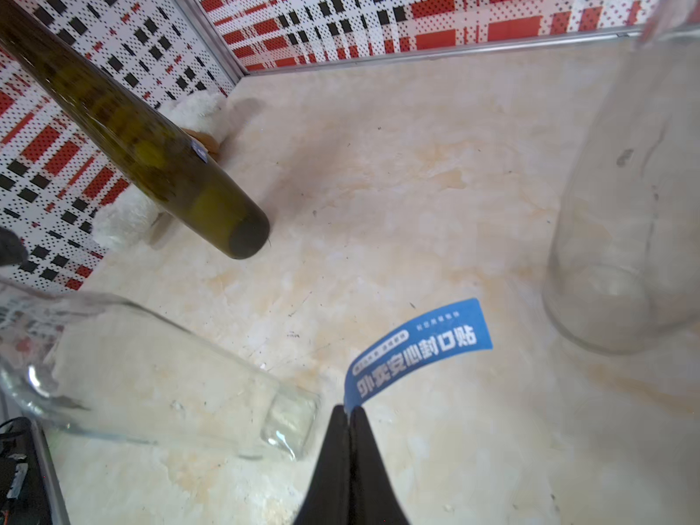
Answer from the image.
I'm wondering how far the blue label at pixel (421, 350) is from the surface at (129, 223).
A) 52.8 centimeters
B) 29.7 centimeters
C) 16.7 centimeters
A
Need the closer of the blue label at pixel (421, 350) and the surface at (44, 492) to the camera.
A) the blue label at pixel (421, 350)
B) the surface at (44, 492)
A
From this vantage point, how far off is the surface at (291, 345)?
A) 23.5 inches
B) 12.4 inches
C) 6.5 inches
B
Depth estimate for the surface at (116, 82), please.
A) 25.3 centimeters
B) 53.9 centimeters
A
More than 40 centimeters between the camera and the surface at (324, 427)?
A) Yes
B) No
B
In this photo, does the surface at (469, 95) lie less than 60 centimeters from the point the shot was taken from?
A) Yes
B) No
A
